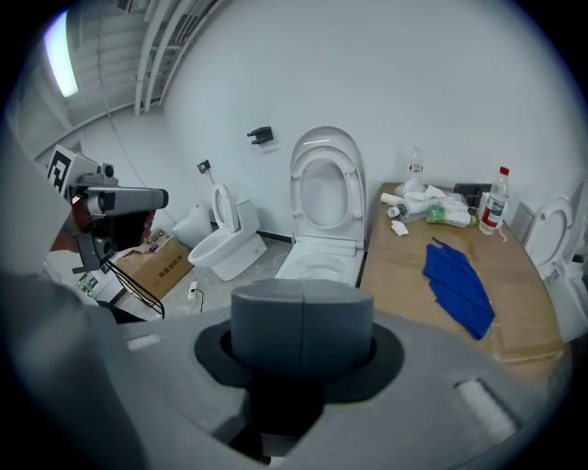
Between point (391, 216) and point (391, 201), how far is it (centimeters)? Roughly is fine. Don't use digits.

Ten centimetres.

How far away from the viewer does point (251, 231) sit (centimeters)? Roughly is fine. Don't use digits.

One hundred thirty-one centimetres.

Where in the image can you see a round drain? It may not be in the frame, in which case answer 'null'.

null

